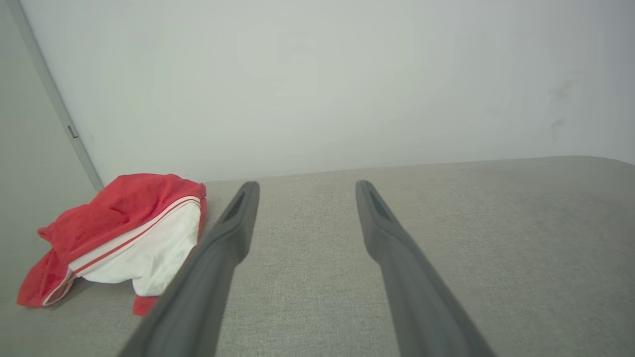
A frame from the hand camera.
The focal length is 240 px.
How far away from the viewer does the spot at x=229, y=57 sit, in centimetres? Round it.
60 cm

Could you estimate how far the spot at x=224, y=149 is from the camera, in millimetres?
693 mm

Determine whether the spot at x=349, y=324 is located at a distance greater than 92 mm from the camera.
Yes

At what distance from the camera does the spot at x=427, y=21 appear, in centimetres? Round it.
57 cm

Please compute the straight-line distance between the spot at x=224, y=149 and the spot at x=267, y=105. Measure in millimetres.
179 mm

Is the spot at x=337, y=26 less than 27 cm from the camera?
No

